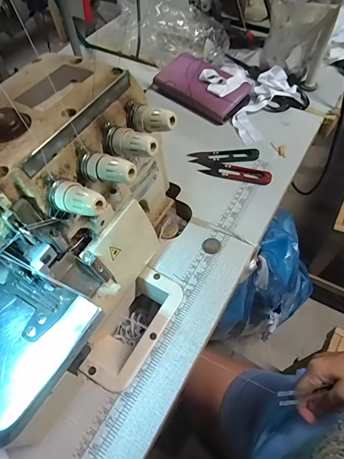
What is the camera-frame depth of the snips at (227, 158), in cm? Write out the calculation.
Edge pixels: (188, 160), (259, 155)
Actual span across the view ≈ 10.5 cm
Span in pixels = √((259 - 188)² + (160 - 155)²) = 71 px
Focal length ≈ 320 px
Distance = focal length × actual span / span in pixels = 320 × 10.5 / 71 = 47.3 cm
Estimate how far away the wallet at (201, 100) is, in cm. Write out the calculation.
Edge pixels: (162, 68), (240, 109)
Actual span across the view ≈ 15.0 cm
Span in pixels = √((240 - 162)² + (109 - 68)²) = 88 px
Distance = focal length × actual span / span in pixels = 320 × 15.0 / 88 = 54.5 cm
